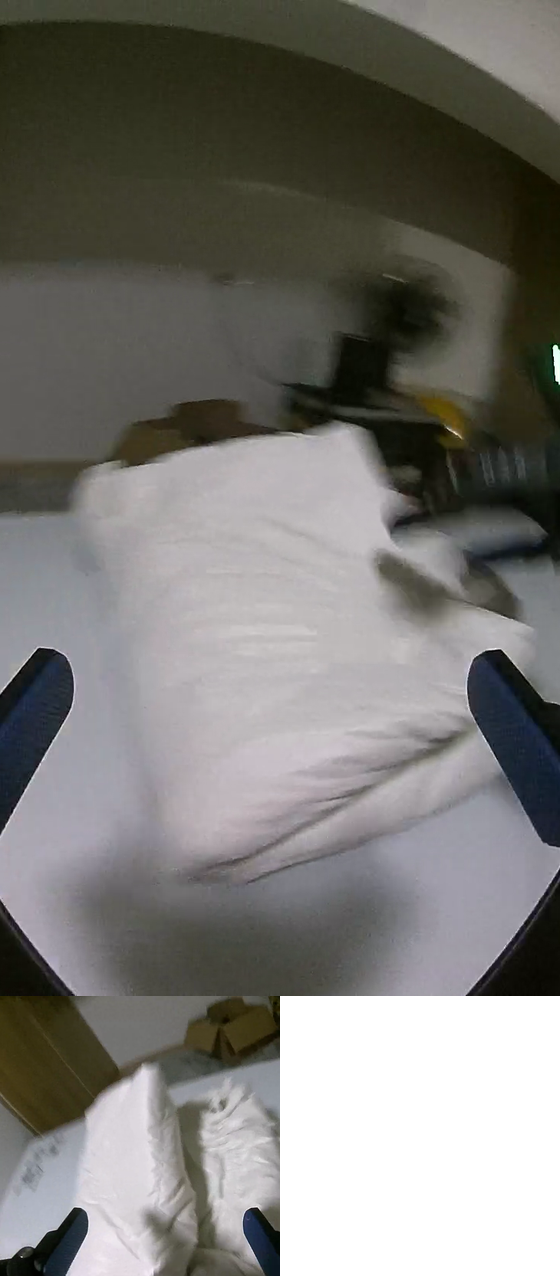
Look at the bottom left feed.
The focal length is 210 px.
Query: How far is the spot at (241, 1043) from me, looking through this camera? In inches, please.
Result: 41.1 in.
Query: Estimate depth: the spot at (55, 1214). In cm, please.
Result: 52.2 cm.
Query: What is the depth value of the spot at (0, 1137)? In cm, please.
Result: 75.6 cm.
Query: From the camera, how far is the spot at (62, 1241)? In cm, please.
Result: 8.3 cm.
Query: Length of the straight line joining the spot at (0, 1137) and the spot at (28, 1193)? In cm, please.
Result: 28.6 cm.
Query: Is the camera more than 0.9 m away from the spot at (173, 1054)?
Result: Yes.
